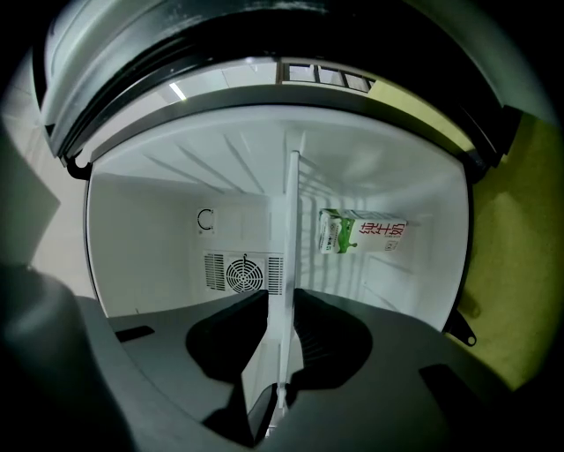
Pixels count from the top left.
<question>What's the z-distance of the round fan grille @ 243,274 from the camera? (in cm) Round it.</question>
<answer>26 cm from the camera.</answer>
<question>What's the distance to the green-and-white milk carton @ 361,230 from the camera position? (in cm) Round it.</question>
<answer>The camera is 15 cm from the green-and-white milk carton @ 361,230.</answer>
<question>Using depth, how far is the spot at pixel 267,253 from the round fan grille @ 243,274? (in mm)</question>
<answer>I get 66 mm.</answer>
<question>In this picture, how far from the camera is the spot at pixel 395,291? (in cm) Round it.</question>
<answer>It's roughly 15 cm from the lens.</answer>
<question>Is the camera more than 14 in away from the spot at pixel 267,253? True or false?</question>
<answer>False.</answer>
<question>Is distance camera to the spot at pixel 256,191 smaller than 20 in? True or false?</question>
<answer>True.</answer>
